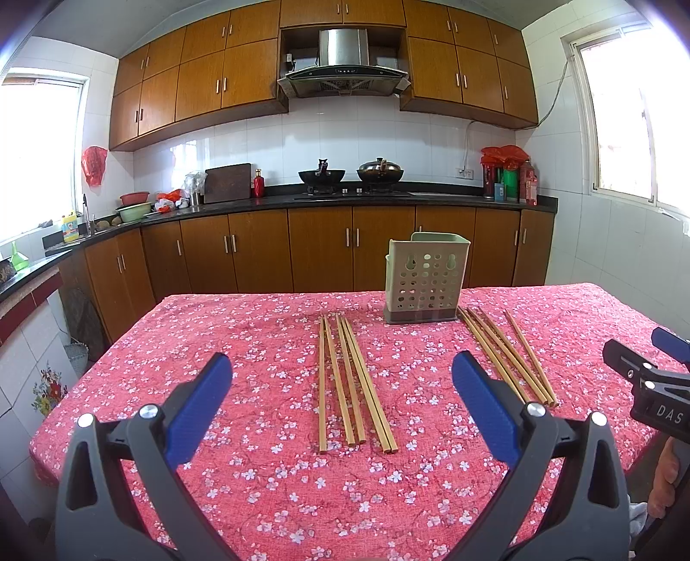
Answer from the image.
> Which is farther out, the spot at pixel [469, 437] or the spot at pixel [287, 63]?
the spot at pixel [287, 63]
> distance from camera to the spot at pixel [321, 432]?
approx. 23.4 centimetres
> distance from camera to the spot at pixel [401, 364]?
approx. 33.9 centimetres
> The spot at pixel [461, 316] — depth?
approx. 46.0 centimetres
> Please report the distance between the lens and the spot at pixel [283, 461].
approx. 20.0 centimetres
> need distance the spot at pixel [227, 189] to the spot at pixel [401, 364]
approx. 206.3 centimetres
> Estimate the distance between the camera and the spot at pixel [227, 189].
approx. 191.7 centimetres
